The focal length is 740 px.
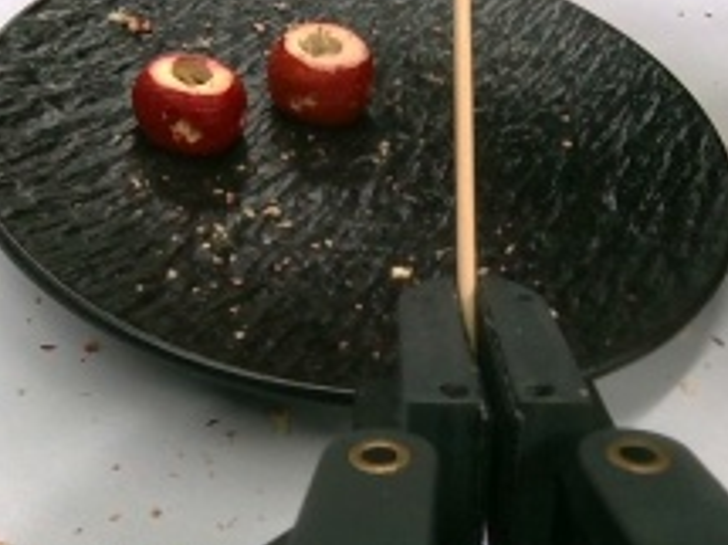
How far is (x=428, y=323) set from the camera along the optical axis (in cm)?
9.4

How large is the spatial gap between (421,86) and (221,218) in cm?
9.3

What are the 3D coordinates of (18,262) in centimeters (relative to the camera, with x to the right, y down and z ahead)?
(-6.9, -0.2, 15.0)

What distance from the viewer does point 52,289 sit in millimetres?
146

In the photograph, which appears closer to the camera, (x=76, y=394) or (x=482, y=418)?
(x=482, y=418)

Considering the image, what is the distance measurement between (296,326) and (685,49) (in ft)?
0.78

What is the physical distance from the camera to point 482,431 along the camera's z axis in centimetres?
7.8

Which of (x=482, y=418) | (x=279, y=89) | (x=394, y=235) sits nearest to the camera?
(x=482, y=418)

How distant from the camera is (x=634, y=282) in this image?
0.18 meters

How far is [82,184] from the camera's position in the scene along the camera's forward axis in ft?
0.59

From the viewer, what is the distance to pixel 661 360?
0.18 metres

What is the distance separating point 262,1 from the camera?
258mm

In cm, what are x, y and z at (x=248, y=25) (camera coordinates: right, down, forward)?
(-3.8, -8.2, 24.9)

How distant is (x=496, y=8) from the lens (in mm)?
269

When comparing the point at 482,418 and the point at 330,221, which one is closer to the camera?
the point at 482,418

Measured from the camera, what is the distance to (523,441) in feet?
0.24

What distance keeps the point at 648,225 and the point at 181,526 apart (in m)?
0.14

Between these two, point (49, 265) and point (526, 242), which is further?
point (526, 242)

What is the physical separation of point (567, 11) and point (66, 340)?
0.20m

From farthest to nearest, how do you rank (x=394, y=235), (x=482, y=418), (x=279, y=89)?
(x=279, y=89)
(x=394, y=235)
(x=482, y=418)

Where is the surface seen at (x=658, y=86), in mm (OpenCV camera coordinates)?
(96, -61, 238)

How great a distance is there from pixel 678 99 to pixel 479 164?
72 mm

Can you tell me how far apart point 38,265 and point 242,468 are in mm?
58
